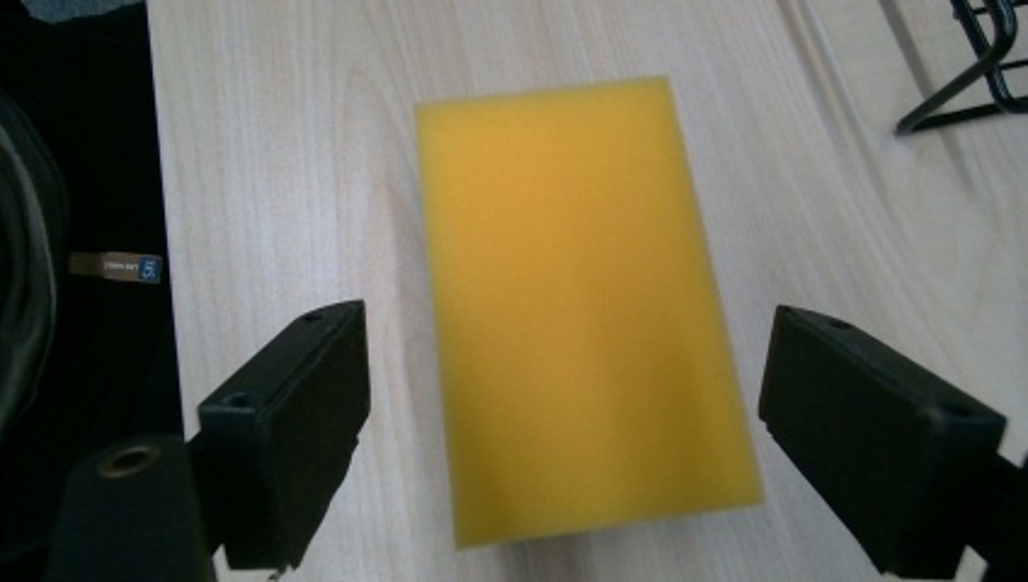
The depth of the yellow sponge located at (597, 440) is 0.12 m.
The physical width of the yellow sponge located at (597, 440) comes out to 0.07 m.
Based on the photo, the length of the yellow sponge located at (597, 440) is estimated at 0.11 m.
